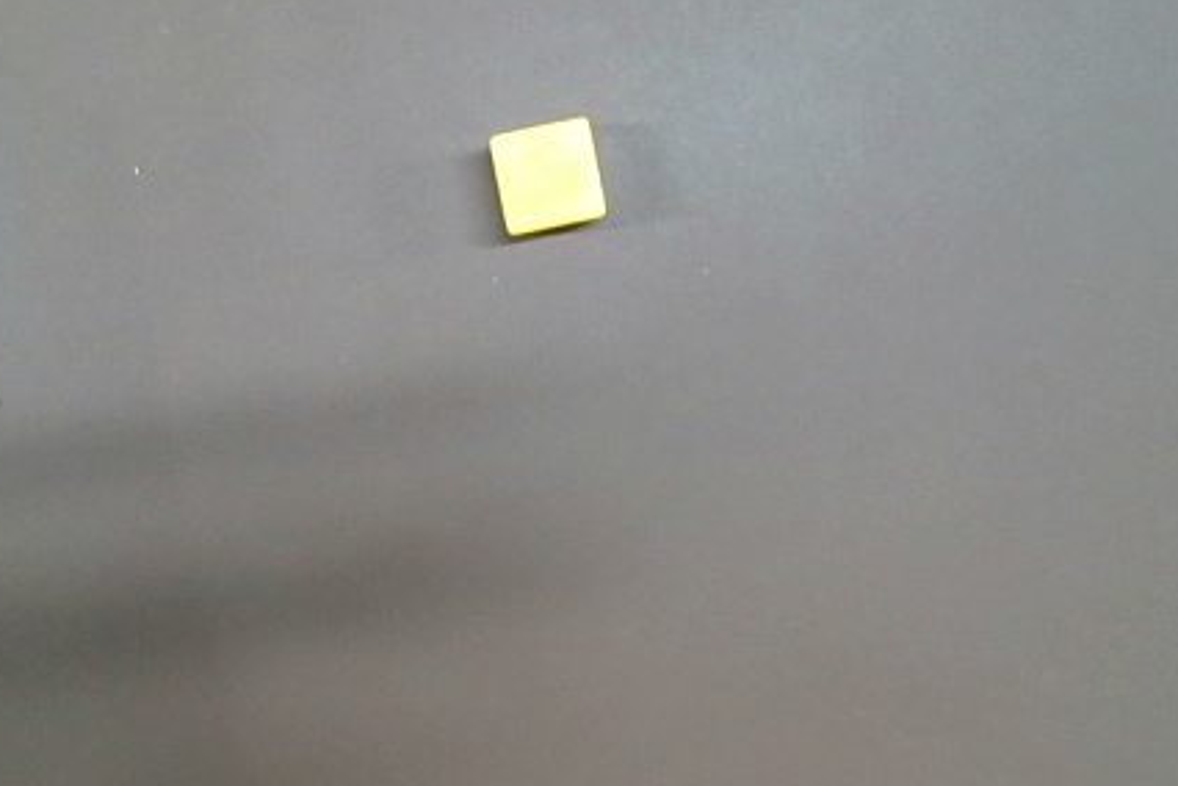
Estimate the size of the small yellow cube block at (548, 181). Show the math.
True size ≈ 5.1 cm
Endpoints: (537, 125), (558, 228)
Apparent size = √((558 - 537)² + (228 - 125)²) = 105 px
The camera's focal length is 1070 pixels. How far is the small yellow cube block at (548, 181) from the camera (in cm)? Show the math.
Depth = focal length · true size / apparent size = 1070 · 5.1 / 105 = 52.0 cm
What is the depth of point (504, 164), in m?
0.53
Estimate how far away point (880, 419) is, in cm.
59.4
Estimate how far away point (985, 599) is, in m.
0.61
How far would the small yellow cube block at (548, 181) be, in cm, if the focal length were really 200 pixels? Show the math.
Depth = focal length · true size / apparent size = 200 · 5.1 / 105 = 9.7 cm
